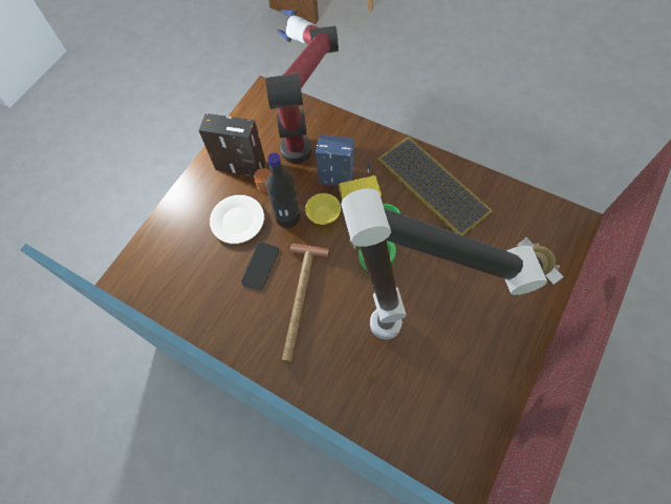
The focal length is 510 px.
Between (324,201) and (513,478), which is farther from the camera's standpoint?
(324,201)

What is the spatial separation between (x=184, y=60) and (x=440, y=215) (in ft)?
5.988

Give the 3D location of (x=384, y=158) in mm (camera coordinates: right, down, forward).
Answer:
(149, -290, 1571)

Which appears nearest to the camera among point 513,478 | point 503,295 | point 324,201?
point 513,478

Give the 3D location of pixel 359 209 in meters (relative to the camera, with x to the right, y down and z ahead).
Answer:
(0.035, -0.064, 0.766)

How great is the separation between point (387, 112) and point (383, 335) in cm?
142.2

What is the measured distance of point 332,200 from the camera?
4.933ft

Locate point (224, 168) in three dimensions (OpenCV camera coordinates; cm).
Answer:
(-34.8, -26.2, 157.0)

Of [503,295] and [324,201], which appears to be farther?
[324,201]

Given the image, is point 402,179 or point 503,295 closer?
point 503,295

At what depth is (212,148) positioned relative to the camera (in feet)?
4.861

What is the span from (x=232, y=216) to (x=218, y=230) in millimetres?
61

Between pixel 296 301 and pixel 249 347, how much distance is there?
0.574 feet

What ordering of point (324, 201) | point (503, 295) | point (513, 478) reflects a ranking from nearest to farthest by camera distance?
point (513, 478), point (503, 295), point (324, 201)

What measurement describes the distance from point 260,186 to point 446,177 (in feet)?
1.832

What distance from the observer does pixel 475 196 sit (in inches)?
59.29

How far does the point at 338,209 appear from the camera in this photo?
58.70 inches

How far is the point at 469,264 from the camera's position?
2.819 ft

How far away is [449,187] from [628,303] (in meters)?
1.001

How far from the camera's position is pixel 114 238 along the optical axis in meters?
2.187

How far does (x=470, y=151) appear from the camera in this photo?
2320 millimetres

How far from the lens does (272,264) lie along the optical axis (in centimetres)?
144.0

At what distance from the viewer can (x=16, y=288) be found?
2.100 metres
